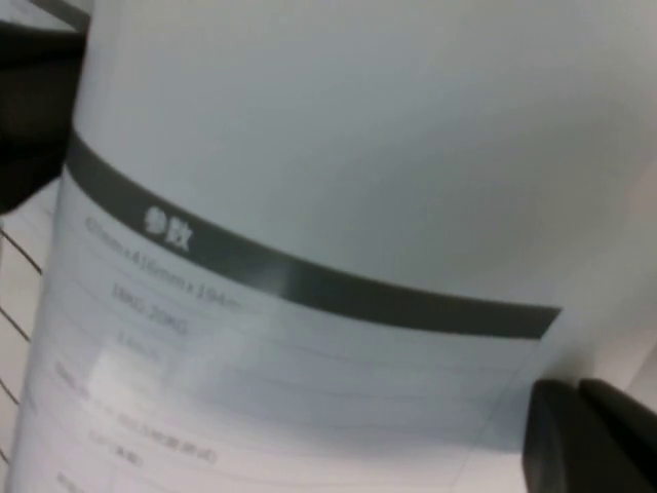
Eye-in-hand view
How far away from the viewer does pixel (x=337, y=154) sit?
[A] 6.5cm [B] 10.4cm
B
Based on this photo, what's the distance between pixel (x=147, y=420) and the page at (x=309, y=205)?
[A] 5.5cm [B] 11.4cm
A
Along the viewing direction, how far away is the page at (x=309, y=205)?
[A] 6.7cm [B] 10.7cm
B
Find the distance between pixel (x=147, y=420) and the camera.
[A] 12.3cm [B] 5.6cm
A
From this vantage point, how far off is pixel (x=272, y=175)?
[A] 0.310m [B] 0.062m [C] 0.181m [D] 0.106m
D
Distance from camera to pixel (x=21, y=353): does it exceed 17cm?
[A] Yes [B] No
A
